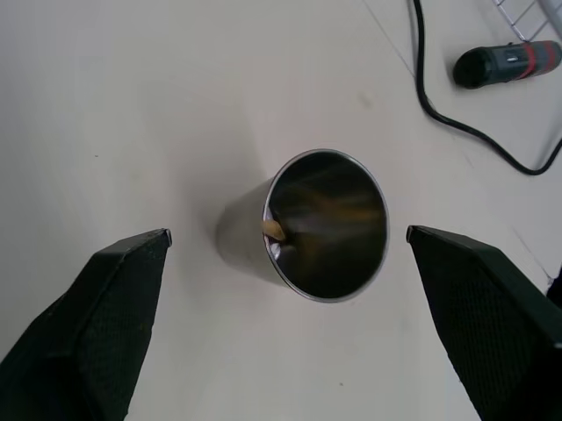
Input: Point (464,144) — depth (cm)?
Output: 31.9 cm
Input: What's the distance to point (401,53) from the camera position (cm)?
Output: 29.7 cm
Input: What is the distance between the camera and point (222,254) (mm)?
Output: 196 mm
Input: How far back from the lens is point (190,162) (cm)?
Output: 20.0 cm
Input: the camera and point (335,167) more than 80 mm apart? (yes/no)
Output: Yes
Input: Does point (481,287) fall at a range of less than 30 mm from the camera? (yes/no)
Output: No
